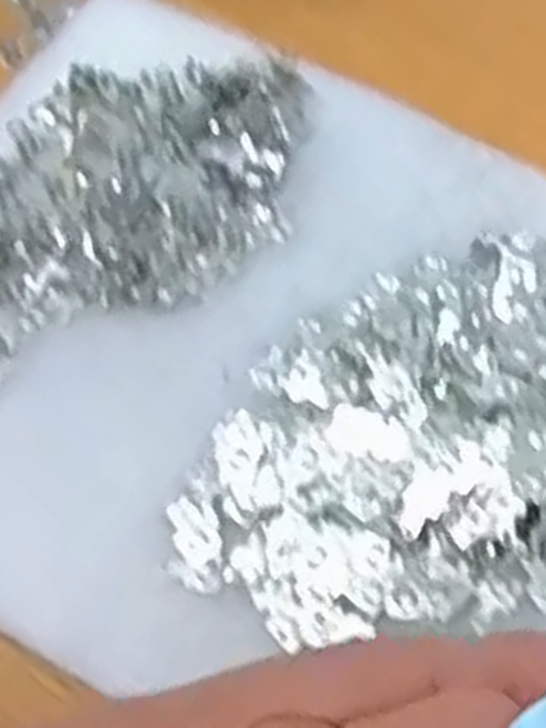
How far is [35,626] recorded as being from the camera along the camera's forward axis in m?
0.31

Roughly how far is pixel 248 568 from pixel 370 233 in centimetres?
10.6

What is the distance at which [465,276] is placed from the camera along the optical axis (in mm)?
339

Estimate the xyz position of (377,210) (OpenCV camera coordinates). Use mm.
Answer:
(31, -46, 356)

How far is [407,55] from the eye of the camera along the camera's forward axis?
0.40 meters

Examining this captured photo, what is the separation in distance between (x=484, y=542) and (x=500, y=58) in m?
0.18

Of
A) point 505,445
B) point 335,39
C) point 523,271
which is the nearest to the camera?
point 505,445

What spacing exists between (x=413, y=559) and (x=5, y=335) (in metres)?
0.13

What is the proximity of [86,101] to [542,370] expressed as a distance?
162 mm

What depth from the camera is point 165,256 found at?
0.35 meters

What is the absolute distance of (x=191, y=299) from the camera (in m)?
0.35

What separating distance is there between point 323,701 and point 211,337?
0.488 ft

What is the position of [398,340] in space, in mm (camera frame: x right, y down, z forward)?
(35, -7, 330)

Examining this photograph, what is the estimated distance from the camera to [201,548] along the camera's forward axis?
1.031 feet

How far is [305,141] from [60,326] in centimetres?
9.2

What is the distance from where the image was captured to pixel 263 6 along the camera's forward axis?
408mm

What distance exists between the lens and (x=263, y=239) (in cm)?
35.3

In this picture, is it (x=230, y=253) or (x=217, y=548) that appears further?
(x=230, y=253)

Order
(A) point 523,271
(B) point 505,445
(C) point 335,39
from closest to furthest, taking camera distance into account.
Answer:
1. (B) point 505,445
2. (A) point 523,271
3. (C) point 335,39

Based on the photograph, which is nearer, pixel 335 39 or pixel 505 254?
pixel 505 254

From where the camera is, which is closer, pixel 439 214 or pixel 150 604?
pixel 150 604

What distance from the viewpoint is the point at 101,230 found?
355mm

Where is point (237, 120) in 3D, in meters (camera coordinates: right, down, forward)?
(-0.011, -0.074, 0.367)
